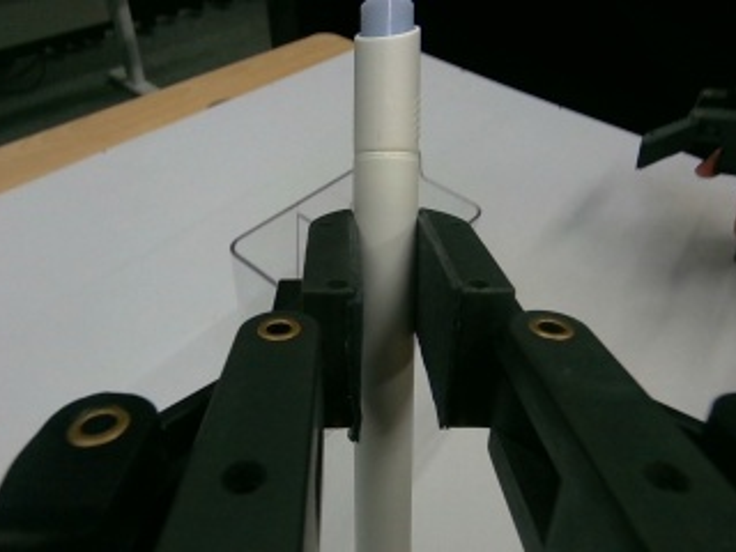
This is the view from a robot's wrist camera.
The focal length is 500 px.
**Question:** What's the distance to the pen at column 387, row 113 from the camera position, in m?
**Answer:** The camera is 0.092m from the pen at column 387, row 113.

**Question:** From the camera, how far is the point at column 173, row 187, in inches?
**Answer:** About 15.7in.

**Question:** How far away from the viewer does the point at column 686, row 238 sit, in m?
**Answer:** It's 0.421m away.

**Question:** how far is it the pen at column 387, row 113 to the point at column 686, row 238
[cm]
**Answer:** approx 42.0cm

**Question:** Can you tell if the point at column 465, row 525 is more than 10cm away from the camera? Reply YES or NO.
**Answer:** YES

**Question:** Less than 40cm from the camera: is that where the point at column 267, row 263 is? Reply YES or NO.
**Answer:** YES

